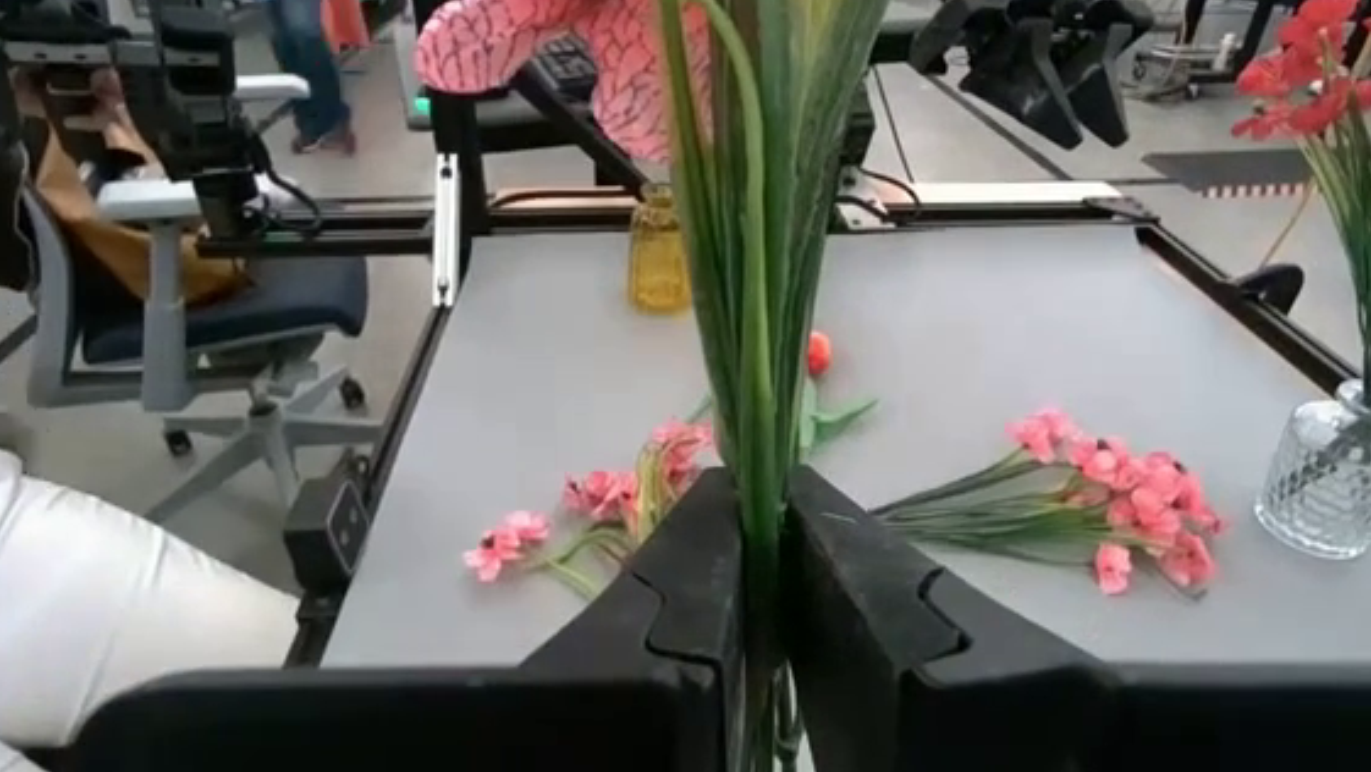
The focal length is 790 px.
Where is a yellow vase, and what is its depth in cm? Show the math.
Location: (658, 257)
Edges: (659, 186), (659, 311)
Apparent size = 311 - 186 = 125 px
Physical size: about 11.2 cm
Depth = focal length * physical size / apparent size = 790 * 11.2 / 125 = 70.8 cm
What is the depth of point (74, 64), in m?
0.51
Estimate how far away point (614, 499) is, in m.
0.50
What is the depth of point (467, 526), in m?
0.50
